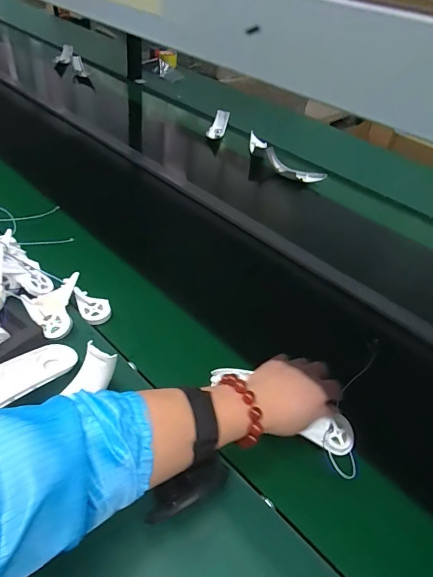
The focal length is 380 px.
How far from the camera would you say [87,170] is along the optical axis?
1.934 metres

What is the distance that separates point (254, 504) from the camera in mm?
410

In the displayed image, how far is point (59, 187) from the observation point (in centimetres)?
198.1

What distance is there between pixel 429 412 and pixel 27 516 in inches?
27.08

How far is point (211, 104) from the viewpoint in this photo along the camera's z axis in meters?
1.633

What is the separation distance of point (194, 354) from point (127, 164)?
4.656 ft

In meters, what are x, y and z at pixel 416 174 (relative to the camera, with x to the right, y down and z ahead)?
(0.801, -0.455, 1.505)

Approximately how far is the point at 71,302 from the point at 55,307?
44 mm

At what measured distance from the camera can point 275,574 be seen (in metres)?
0.364

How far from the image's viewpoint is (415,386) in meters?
0.718

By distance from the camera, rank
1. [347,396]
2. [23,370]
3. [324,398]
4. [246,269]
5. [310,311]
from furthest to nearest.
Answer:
[246,269], [310,311], [347,396], [23,370], [324,398]

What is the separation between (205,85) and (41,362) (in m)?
1.460

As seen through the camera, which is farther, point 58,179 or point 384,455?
point 58,179

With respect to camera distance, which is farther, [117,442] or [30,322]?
[30,322]

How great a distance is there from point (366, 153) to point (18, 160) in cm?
159.9

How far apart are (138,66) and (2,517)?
177.4 centimetres

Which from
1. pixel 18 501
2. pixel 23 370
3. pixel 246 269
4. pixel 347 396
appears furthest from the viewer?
pixel 246 269

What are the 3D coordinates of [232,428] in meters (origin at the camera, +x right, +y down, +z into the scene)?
(0.016, 0.136, 0.365)

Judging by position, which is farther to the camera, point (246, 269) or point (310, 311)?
point (246, 269)

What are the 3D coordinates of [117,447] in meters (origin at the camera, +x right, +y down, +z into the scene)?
(-0.073, 0.118, 0.279)

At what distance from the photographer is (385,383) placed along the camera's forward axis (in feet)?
2.495

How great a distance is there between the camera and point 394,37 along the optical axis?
0.795 metres

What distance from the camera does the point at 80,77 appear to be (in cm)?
147.9
